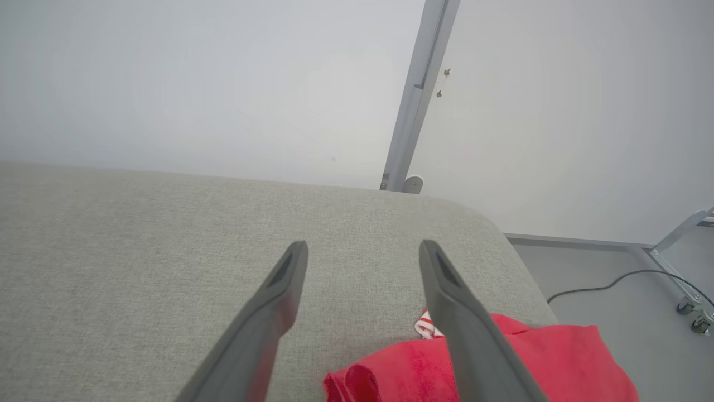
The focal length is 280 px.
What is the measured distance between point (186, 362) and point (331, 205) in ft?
0.712

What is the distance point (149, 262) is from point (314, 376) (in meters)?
0.174

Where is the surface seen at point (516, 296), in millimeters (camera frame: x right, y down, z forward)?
(177, 107, 301)

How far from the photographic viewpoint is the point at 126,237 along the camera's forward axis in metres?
0.255

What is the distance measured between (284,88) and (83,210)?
1.016 ft

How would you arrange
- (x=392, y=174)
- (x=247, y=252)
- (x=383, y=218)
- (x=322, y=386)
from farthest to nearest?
(x=392, y=174) > (x=383, y=218) > (x=247, y=252) > (x=322, y=386)

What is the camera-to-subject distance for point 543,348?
218 mm

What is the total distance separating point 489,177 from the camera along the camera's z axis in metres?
0.730

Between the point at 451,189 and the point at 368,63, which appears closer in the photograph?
the point at 368,63

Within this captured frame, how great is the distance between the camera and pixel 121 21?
357 mm

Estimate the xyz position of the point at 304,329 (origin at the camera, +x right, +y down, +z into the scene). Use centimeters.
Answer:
(-4.1, 10.4, 22.0)

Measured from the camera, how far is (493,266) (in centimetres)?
33.2

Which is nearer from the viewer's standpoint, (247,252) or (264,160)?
(247,252)

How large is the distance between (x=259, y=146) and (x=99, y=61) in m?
0.256

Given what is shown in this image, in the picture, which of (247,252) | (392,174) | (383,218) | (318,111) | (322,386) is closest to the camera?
(322,386)

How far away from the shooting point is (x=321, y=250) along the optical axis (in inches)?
11.37

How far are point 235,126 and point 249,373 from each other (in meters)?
0.488

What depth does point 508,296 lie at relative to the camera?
0.977ft

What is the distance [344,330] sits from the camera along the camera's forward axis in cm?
22.6

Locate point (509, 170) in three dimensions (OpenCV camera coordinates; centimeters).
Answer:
(40.2, -7.7, 72.1)

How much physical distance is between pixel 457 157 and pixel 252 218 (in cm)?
53.2

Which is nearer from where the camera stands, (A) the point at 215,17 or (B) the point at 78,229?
(B) the point at 78,229

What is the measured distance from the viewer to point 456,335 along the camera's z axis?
74 millimetres
